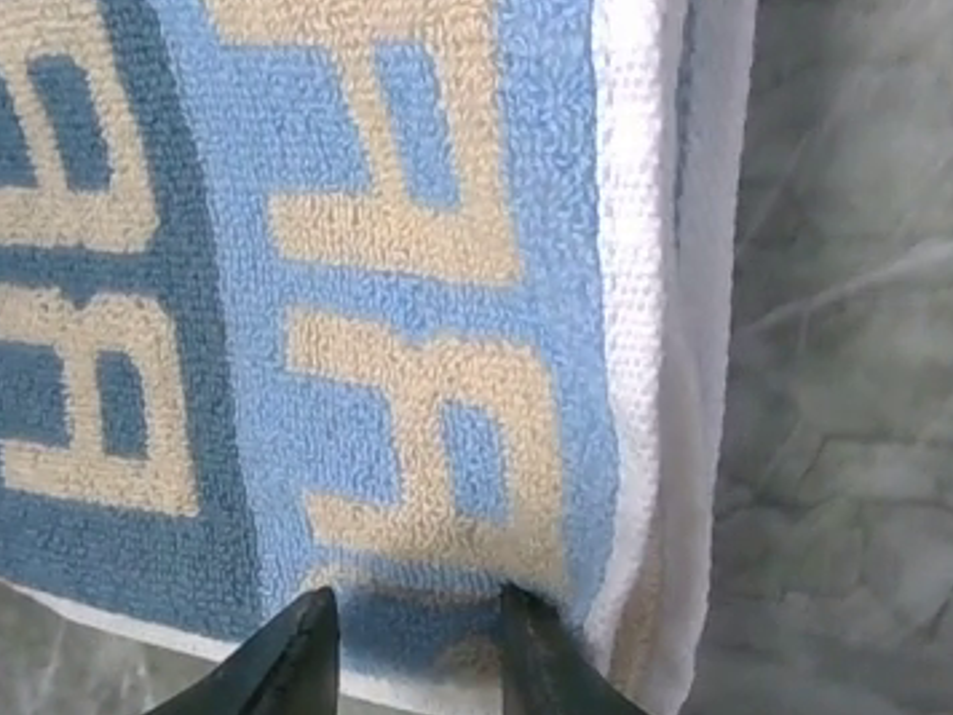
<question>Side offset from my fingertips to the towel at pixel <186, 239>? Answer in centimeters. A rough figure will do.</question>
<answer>3 centimeters left</answer>
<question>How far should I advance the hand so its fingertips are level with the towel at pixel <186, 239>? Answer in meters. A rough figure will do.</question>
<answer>0.04 meters</answer>
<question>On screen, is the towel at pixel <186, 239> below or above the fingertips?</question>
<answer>above</answer>
